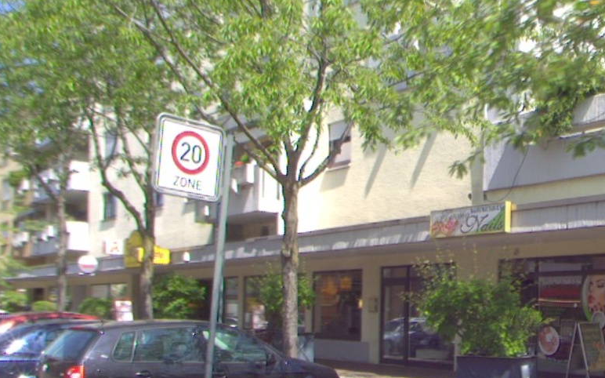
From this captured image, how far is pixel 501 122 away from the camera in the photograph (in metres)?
6.15

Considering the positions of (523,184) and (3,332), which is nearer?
(3,332)

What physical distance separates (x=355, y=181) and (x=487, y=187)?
17.1ft

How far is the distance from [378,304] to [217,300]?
1302cm

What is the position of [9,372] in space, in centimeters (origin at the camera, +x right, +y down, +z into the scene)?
(-376, 235, 1092)

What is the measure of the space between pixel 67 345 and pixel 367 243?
27.0 ft

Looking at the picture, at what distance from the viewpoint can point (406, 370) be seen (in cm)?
1703

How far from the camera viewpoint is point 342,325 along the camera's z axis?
1013 inches

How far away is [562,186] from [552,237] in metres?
1.51

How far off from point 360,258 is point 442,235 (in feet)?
20.8

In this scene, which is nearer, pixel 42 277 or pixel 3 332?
pixel 3 332

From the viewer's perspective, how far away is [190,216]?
98.7 ft

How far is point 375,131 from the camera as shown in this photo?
880 cm

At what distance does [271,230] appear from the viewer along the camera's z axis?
2312 cm

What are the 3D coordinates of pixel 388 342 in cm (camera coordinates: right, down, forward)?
(215, 372, 1950)

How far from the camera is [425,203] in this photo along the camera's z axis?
1834 centimetres

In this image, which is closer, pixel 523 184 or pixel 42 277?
pixel 523 184

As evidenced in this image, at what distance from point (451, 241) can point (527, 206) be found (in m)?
2.59

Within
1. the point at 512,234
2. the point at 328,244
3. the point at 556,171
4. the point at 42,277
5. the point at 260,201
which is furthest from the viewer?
the point at 42,277

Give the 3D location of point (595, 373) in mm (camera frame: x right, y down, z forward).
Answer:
(5408, 3247, 13394)

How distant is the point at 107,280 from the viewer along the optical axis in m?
37.2

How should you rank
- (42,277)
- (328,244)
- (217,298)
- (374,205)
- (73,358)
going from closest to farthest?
(73,358) → (328,244) → (374,205) → (217,298) → (42,277)

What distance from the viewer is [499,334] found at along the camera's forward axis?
7.65 meters
